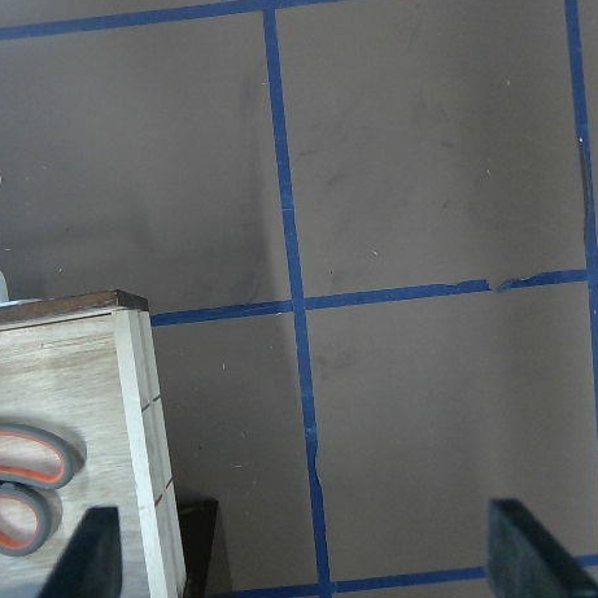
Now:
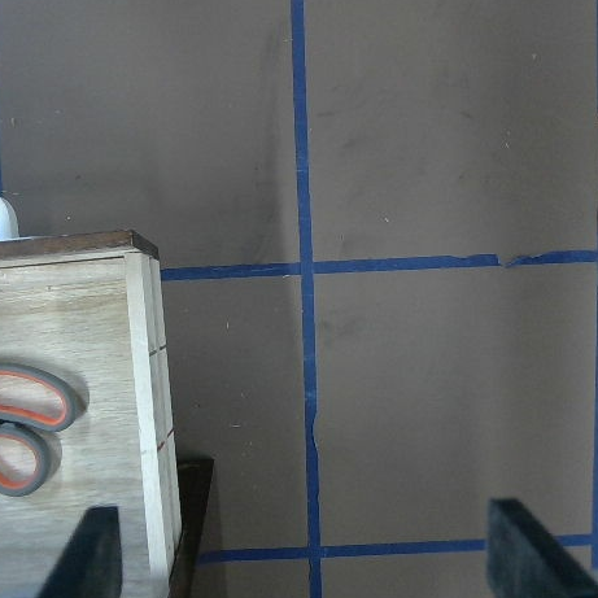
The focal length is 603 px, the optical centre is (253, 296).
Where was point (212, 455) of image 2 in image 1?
[215, 497]
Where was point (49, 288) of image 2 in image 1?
[42, 346]
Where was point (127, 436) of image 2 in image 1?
[127, 489]
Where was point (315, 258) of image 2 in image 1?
[306, 294]
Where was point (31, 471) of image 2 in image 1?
[33, 530]
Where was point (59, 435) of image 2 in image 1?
[58, 492]
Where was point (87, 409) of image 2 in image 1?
[85, 464]
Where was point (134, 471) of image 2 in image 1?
[134, 524]
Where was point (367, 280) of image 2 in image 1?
[359, 313]
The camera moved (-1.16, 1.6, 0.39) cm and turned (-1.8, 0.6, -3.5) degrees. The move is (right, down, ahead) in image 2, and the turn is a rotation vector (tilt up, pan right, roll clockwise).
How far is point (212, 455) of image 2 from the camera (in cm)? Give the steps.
Match in image 1: (215, 497)
Lens distortion: small
Without the rotation = (215, 497) rotated by (1.8, -0.6, 3.5) degrees = (198, 473)
Shift in y = 473 - 455 = 18 px
Pixels from centre = 473 - 296 = 177 px
Depth = (focal length * move down - pixels from centre * move ahead) / shift = (603 * 1.6 - 177 * 0.39) / 18 = (964.8 - 69.03) / 18 = 895.77 / 18 = 49.8 cm
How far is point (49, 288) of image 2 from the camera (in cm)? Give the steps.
Match in image 1: (42, 346)
Lens distortion: small
Without the rotation = (42, 346) rotated by (1.8, -0.6, 3.5) degrees = (33, 314)
Shift in y = 314 - 288 = 26 px
Pixels from centre = 314 - 296 = 18 px
Depth = (focal length * move down - pixels from centre * move ahead) / shift = (603 * 1.6 - 18 * 0.39) / 26 = (964.8 - 7.02) / 26 = 957.78 / 26 = 36.8 cm
